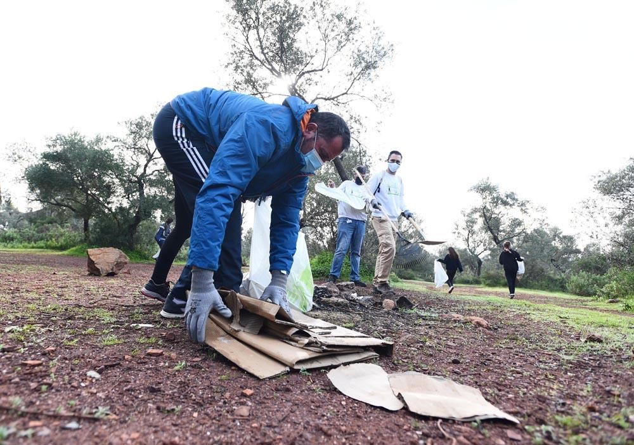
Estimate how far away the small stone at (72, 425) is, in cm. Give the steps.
Edges: (61, 426), (81, 426)
Actual size ≈ 5.7 cm
Size in pixels = 81 - 61 = 20 px
Focal length ≈ 370 px
Depth = focal length × actual size / size in pixels = 370 × 5.7 / 20 = 105.5 cm
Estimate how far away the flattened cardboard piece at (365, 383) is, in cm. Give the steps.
Edges: (327, 377), (401, 401)
Actual size ≈ 34.0 cm
Size in pixels = √((401 - 327)² + (401 - 377)²) = 78 px
Depth = focal length × actual size / size in pixels = 370 × 34.0 / 78 = 161.3 cm
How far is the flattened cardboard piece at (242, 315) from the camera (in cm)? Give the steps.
Edges: (224, 298), (259, 332)
Actual size ≈ 26.6 cm
Size in pixels = √((259 - 224)² + (332 - 298)²) = 49 px
Depth = focal length × actual size / size in pixels = 370 × 26.6 / 49 = 200.9 cm
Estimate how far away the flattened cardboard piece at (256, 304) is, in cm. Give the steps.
Edges: (223, 301), (294, 321)
Actual size ≈ 38.8 cm
Size in pixels = √((294 - 223)² + (321 - 301)²) = 74 px
Depth = focal length × actual size / size in pixels = 370 × 38.8 / 74 = 194.0 cm
